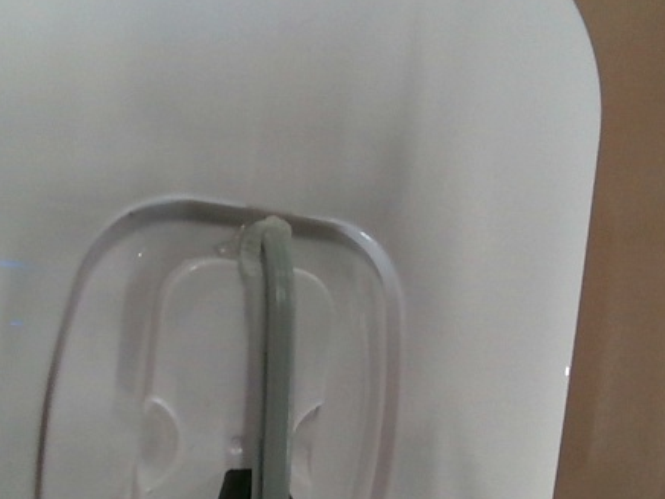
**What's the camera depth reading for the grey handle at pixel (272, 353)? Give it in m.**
~0.119m.

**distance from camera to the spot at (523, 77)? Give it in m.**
~0.185m.

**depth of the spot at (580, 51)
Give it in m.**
~0.191m.

